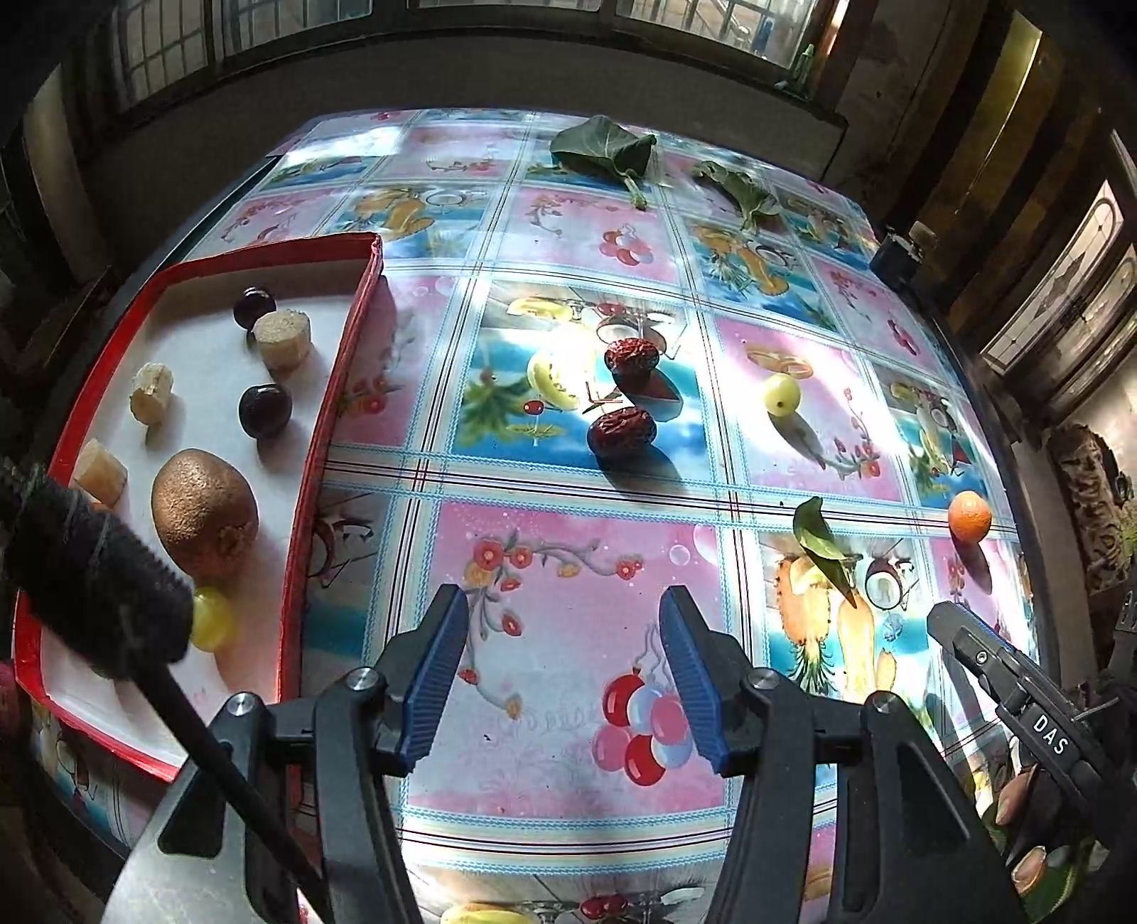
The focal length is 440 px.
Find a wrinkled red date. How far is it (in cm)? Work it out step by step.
Pixel: (617, 434)
Edge pixels: (588, 445), (654, 421)
Span in pixels = √((654 - 588)² + (445 - 421)²) = 70 px
True span ≈ 3.1 cm
Depth = focal length × true span / span in pixels = 440 × 3.1 / 70 = 19.5 cm
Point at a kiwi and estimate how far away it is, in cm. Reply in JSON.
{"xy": [203, 505], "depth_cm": 11.8}
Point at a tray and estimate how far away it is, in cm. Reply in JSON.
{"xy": [325, 267], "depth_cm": 22.7}
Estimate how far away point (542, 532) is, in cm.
17.9
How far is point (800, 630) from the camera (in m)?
0.172
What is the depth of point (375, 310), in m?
0.226
